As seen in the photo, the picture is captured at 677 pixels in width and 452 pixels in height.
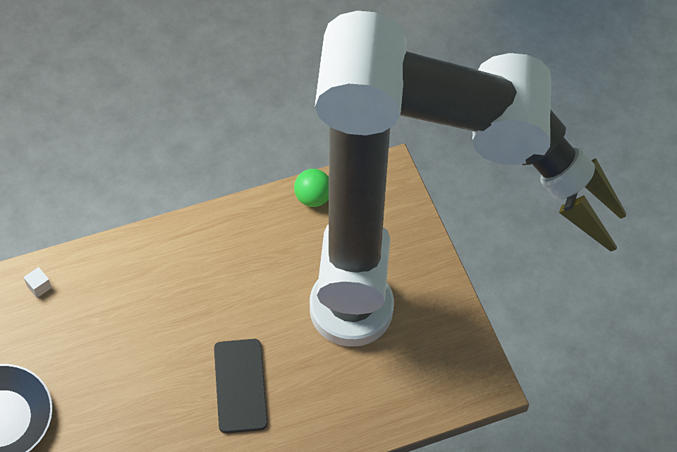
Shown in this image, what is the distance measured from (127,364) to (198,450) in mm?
194

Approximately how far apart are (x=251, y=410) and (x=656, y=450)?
1.222 meters

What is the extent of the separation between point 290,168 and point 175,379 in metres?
1.266

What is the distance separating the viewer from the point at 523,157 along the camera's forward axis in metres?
1.838

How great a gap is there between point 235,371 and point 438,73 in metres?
0.683

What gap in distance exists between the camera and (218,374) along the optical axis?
2134 millimetres

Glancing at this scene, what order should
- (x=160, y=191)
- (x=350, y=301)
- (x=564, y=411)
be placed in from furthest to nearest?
(x=160, y=191), (x=564, y=411), (x=350, y=301)

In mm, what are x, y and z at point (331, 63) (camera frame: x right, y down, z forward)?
(-9, -201, 1628)

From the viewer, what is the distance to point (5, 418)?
6.860 feet

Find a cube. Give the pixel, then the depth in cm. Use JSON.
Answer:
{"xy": [37, 282], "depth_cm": 219.0}

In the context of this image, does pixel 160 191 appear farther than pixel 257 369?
Yes

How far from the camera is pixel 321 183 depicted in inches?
89.24

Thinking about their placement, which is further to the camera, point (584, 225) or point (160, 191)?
point (160, 191)

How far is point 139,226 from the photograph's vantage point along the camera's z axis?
2.287m

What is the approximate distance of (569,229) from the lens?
10.671 feet

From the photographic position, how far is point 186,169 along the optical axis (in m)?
3.323

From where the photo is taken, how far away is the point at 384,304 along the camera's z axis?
2.177 m

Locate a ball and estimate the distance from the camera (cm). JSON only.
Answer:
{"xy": [312, 187], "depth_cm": 226.3}

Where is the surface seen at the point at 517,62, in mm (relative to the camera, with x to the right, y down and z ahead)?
(248, -226, 1821)
